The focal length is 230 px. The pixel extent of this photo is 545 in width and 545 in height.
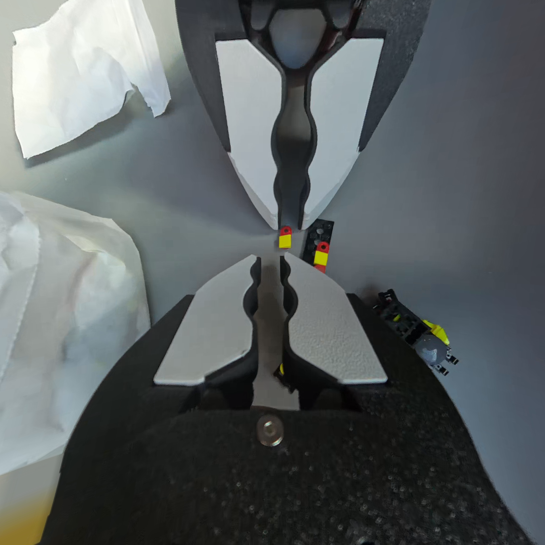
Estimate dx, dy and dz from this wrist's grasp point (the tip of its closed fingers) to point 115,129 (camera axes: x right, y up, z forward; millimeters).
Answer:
(-129, 110, 45)

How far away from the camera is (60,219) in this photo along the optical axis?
0.124m

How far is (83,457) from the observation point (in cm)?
4.9

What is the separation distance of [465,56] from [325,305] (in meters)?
0.219

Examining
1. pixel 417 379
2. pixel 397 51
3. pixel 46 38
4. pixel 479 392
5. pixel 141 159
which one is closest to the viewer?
pixel 417 379

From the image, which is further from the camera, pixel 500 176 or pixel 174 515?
pixel 500 176

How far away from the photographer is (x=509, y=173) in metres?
0.149

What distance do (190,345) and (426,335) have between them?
0.405 feet

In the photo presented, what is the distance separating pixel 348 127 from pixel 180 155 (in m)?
0.131

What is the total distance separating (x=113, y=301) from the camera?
0.134 meters

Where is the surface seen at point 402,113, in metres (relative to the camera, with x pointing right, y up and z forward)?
(0.093, 0.113, 0.163)

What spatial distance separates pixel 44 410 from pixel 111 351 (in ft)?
0.115

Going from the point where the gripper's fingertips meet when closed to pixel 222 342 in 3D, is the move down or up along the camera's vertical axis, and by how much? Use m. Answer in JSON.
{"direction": "down", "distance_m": 0.032}

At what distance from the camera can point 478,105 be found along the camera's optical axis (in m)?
0.158

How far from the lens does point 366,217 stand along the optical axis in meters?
0.156

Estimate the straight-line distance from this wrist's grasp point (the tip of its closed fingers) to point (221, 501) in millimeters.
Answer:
115

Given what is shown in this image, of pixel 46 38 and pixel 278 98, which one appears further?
pixel 46 38

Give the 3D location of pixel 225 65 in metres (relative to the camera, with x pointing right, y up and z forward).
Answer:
(-0.020, 0.086, 0.095)

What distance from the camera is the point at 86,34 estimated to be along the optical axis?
185mm

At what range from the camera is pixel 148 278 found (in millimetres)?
167

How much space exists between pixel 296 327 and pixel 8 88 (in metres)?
0.336

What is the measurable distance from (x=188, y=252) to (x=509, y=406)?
8.63 inches

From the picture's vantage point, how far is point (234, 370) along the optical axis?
6.8cm

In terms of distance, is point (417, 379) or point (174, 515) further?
point (417, 379)

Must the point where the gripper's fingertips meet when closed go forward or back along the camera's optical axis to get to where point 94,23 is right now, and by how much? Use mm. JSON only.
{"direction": "forward", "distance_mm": 42}

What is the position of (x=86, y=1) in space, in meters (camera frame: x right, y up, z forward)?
(-0.158, 0.230, 0.194)

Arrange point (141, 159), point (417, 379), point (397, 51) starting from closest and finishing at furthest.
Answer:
point (417, 379), point (397, 51), point (141, 159)
